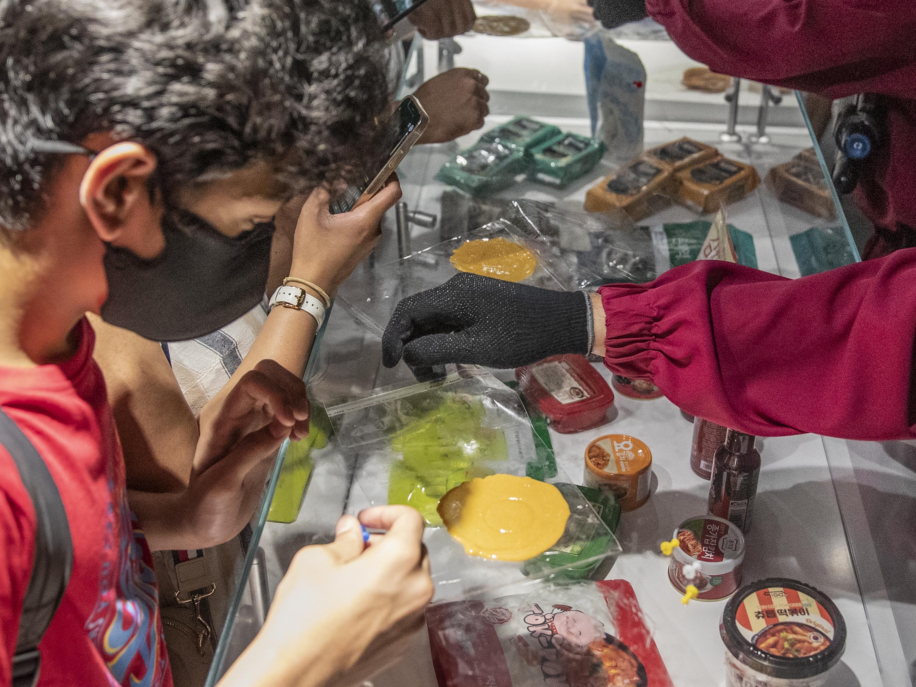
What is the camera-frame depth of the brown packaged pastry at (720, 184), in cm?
280.7
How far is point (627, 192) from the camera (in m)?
2.734
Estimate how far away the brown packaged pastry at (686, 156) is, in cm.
289.3
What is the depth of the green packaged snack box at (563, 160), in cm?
288.9
